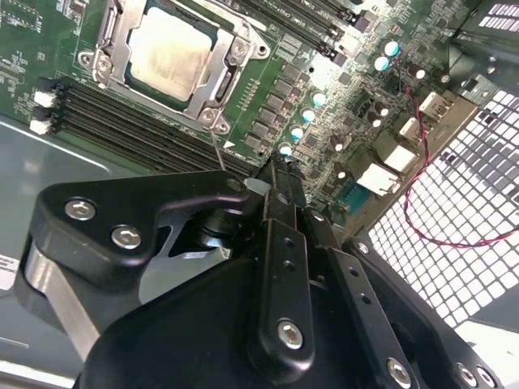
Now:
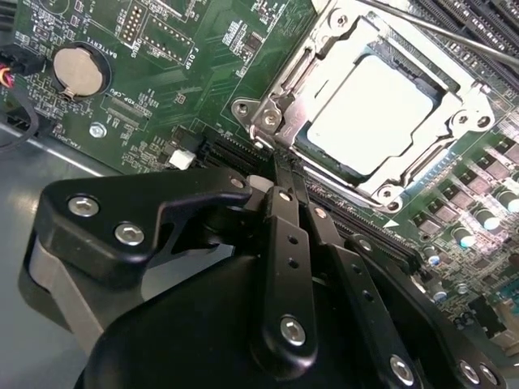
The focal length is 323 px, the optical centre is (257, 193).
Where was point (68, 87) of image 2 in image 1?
out of view
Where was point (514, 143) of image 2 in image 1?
[287, 65]
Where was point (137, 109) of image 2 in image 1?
[13, 67]
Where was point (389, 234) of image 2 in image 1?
[231, 154]
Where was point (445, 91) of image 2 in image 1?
[218, 28]
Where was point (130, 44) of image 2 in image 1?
out of view
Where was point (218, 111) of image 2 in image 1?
[71, 63]
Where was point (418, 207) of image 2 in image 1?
[244, 127]
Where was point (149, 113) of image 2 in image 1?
[23, 69]
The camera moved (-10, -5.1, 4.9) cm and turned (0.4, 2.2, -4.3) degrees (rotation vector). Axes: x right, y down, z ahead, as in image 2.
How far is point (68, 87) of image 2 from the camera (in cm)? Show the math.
In image 1: out of view, so can't triangulate
Estimated depth ≈ 13.6 cm
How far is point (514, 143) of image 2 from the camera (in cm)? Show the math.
In image 1: (287, 65)
Lens distortion: small
Without the rotation = (287, 65) rotated by (-0.4, -2.2, 4.3) degrees = (284, 70)
Parallax in x = 284 - 514 = -230 px
Pixels from centre = 284 - 257 = 27 px
Depth = (focal length · move right - pixels from centre · move ahead) / parallax = (323 · (-10) - 27 · 4.9) / (-230) = (-3230 - 132.3) / (-230) = -3362.3 / (-230) = 14.6 cm
